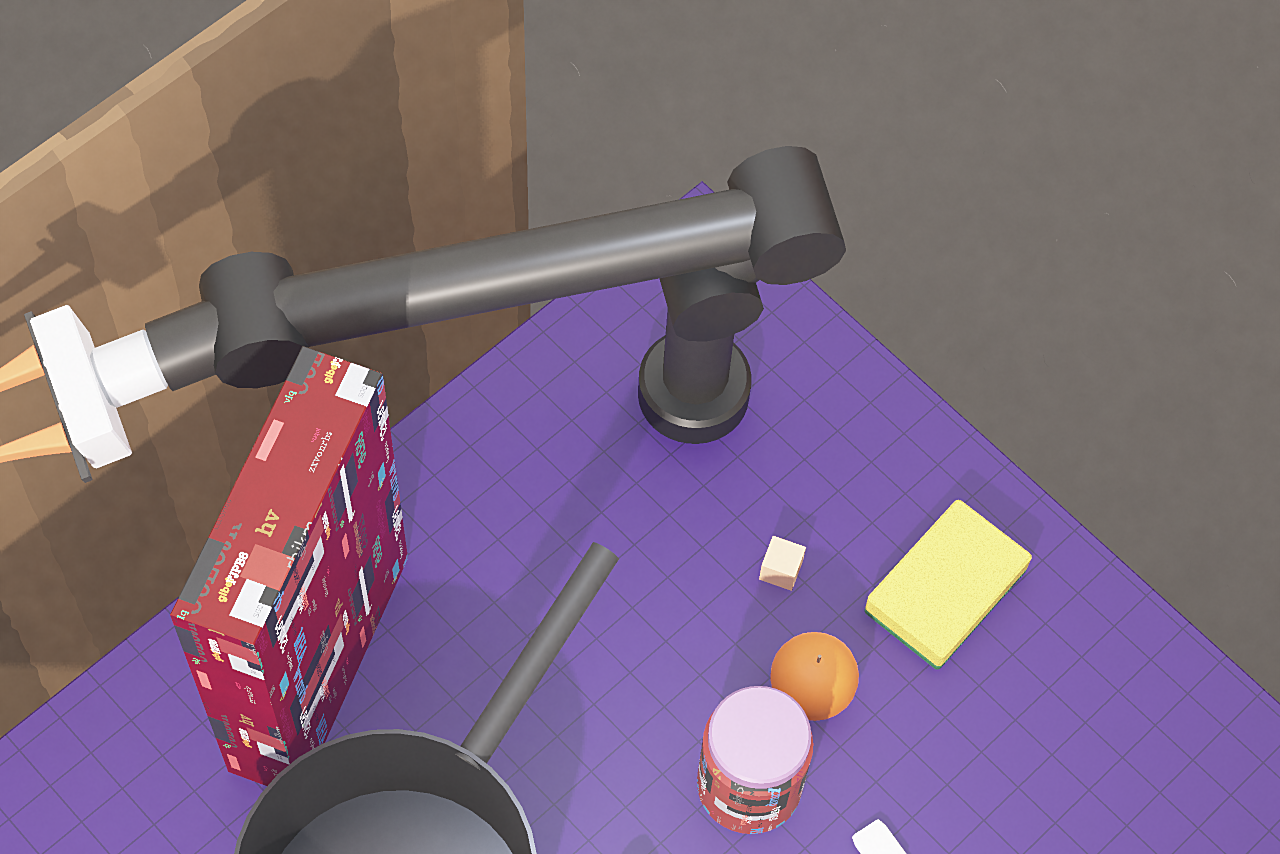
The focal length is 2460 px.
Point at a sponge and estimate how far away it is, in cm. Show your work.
Position in the image: (947, 584)
Edges: (898, 639), (996, 528)
Apparent size = √((996 − 898)² + (639 − 528)²) = 148 px
True size ≈ 11.3 cm
Depth = focal length × true size ÷ apparent size = 2460 × 11.3 ÷ 148 = 187.8 cm
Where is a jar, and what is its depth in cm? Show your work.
Position in the image: (754, 760)
Edges: (702, 746), (806, 772)
Apparent size = √((806 − 702)² + (772 − 746)²) = 107 px
True size ≈ 7.2 cm
Depth = focal length × true size ÷ apparent size = 2460 × 7.2 ÷ 107 = 165.5 cm
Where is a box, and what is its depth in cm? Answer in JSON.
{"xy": [296, 568], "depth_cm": 152.2}
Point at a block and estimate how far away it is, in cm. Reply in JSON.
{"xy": [782, 563], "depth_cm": 181.1}
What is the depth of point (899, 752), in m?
1.775
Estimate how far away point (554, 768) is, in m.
1.762
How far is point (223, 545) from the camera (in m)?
1.512
